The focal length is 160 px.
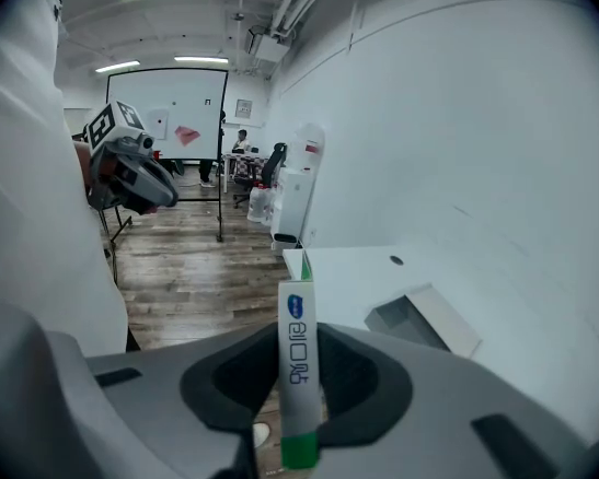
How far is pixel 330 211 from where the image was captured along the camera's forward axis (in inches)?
52.13

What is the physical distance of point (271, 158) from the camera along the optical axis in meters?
2.415

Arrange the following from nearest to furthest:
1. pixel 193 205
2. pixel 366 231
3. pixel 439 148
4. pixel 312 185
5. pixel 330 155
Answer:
pixel 439 148 → pixel 366 231 → pixel 330 155 → pixel 312 185 → pixel 193 205

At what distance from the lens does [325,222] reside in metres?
1.376

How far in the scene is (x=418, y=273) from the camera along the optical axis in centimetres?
59.8

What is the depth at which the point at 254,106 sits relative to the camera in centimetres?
360.5

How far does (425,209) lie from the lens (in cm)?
62.6

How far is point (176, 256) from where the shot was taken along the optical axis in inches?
53.04

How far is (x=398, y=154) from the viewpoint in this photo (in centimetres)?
73.4

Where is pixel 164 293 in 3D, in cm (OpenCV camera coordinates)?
(-101.2, 40.4, 100.6)

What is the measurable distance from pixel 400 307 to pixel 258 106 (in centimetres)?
508.9

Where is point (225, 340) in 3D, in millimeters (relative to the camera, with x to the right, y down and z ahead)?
(-38, 51, 72)

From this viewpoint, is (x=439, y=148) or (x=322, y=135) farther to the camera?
(x=322, y=135)

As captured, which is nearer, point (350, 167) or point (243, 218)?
point (350, 167)

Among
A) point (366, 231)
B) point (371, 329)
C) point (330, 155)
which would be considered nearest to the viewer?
point (371, 329)

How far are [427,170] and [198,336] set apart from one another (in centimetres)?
152.5

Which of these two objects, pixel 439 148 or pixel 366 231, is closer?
pixel 439 148

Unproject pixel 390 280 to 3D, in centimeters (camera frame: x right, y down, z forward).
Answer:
(31.9, 14.3, 53.0)

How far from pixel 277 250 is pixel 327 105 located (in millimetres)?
1493

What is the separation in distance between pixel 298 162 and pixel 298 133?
254 mm

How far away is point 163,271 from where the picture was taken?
1159mm

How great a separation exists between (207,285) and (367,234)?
122.6cm

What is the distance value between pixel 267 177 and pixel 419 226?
2256 millimetres
